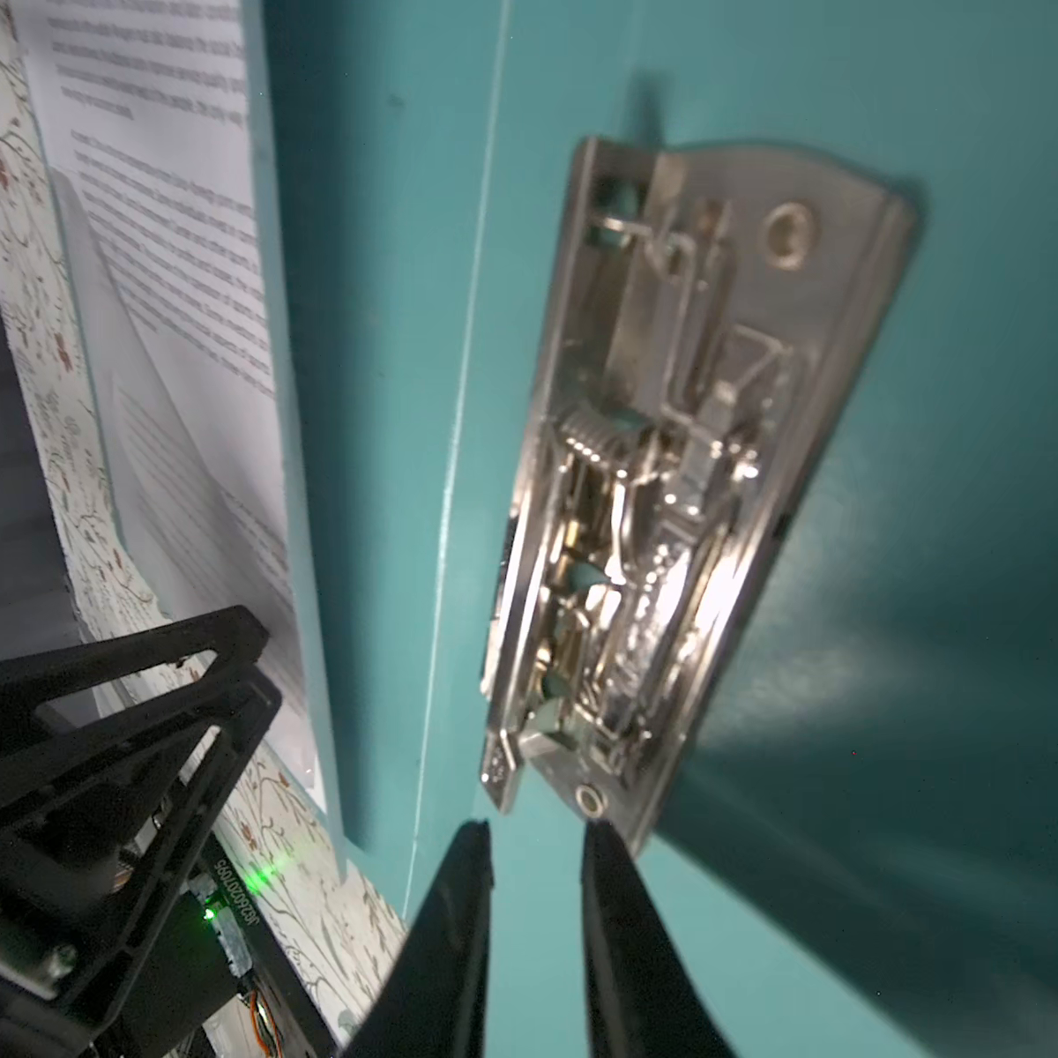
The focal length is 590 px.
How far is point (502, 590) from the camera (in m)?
0.094
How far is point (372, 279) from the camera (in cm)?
10.1
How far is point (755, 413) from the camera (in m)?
0.065
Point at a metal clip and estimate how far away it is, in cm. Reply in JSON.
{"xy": [729, 255], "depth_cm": 6.3}
